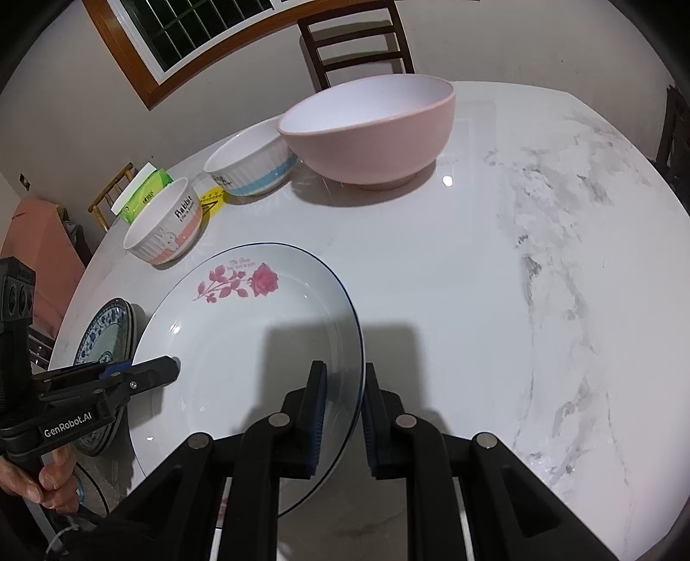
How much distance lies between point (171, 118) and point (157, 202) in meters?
1.113

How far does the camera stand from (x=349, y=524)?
9.8 centimetres

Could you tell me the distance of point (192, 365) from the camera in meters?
0.162

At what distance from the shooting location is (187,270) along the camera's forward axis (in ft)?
0.841

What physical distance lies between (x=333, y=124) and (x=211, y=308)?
0.209 m

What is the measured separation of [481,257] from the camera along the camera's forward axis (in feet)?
0.514

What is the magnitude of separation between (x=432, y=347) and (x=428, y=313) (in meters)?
0.021

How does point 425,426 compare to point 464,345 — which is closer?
point 425,426

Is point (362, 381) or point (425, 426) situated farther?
point (362, 381)

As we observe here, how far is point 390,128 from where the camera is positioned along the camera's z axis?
13.3cm

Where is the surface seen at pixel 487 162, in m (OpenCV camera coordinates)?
(0.142, -0.131, 0.203)

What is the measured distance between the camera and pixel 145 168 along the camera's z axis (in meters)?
0.397

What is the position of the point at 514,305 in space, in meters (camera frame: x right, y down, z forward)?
(0.104, 0.004, 0.133)

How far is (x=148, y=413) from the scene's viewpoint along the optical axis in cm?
13.1

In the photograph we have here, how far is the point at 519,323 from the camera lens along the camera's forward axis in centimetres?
12.8

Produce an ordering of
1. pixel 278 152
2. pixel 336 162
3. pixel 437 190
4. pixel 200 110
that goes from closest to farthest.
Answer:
1. pixel 336 162
2. pixel 437 190
3. pixel 278 152
4. pixel 200 110

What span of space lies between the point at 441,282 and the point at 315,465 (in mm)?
130

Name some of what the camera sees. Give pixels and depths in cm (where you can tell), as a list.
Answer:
- rabbit bowl (166, 229): 22.6 cm
- pink rose (265, 280): 17.0 cm
- chair (358, 48)
- blue-patterned plate (104, 332)
- big pink bowl (371, 134): 13.7 cm
- blue-banded bowl (255, 162): 22.5 cm
